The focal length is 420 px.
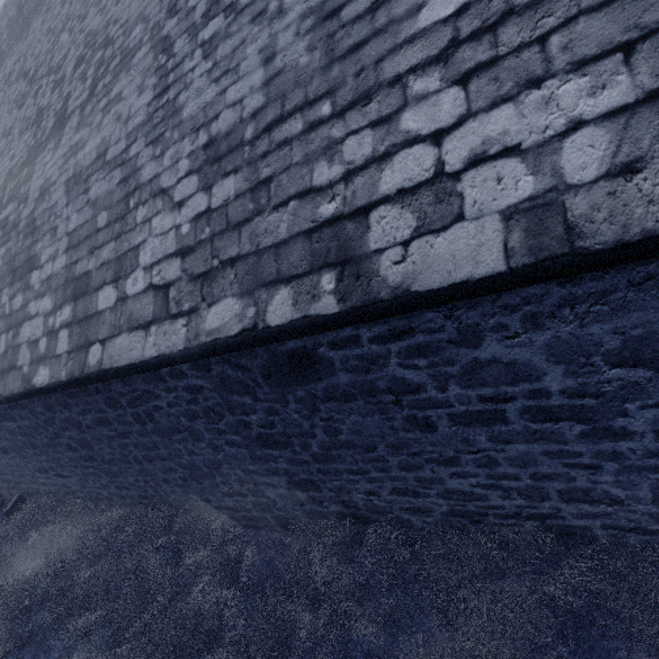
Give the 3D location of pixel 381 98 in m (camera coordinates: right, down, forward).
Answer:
(0.33, -1.48, 2.88)

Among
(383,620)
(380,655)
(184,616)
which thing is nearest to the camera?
(380,655)

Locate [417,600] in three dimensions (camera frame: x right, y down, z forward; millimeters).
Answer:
(765, 2396, 3572)

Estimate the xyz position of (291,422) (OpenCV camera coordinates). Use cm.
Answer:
(-36, 86, 377)

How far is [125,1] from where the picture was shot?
225 inches

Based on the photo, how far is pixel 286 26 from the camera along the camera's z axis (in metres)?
3.58

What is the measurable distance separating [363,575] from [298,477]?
3.62 feet

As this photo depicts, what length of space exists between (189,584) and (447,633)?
3033 millimetres

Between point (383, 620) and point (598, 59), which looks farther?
point (383, 620)

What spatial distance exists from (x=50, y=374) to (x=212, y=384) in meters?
2.26

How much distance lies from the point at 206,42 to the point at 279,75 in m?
1.30

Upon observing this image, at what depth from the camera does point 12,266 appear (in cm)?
598

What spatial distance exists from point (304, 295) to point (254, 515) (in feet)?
11.4

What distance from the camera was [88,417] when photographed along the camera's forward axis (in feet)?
16.9

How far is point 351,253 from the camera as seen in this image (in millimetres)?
2720

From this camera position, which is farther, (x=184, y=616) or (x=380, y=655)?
(x=184, y=616)

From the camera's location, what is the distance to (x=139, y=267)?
407 centimetres

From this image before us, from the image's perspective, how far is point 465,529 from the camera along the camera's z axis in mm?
3690

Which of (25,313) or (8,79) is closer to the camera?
(25,313)

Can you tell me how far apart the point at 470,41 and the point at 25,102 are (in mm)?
8425

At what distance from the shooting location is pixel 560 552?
331cm

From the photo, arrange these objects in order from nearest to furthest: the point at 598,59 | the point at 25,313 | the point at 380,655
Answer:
the point at 598,59, the point at 380,655, the point at 25,313

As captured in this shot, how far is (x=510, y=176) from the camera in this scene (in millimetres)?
2300
